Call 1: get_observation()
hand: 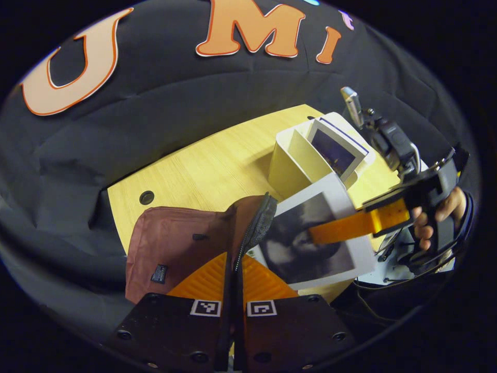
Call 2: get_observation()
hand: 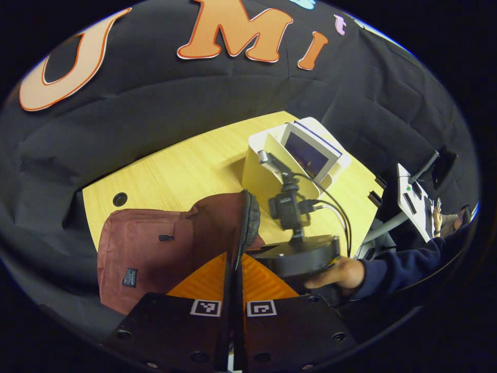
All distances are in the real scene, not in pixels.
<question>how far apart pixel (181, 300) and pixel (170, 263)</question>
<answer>About 26.2 centimetres.</answer>
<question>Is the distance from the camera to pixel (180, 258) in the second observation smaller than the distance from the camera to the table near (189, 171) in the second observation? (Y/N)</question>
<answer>Y.</answer>
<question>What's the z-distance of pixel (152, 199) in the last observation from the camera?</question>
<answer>About 39.5 centimetres.</answer>
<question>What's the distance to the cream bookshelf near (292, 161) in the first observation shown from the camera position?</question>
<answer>About 32.2 centimetres.</answer>
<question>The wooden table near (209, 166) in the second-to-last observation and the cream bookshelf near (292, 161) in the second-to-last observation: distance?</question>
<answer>About 27.7 centimetres.</answer>
